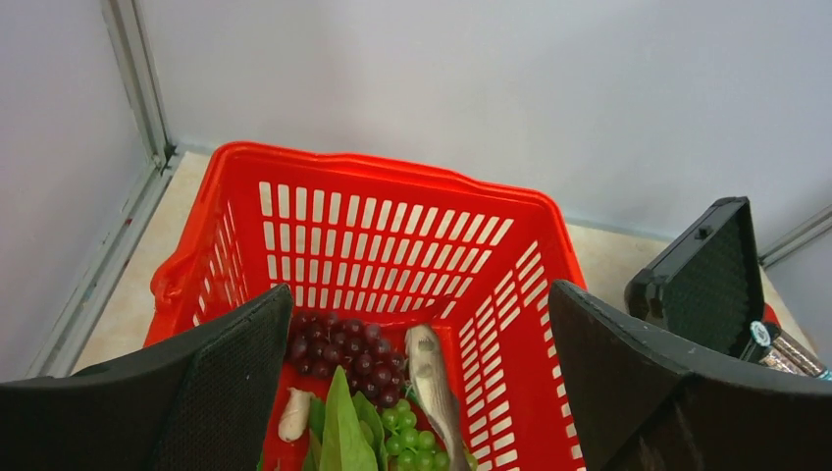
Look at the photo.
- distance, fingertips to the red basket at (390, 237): 31.2 centimetres
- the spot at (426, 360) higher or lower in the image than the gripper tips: lower
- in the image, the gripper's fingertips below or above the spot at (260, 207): below
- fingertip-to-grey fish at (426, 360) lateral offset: right by 0.3 centimetres
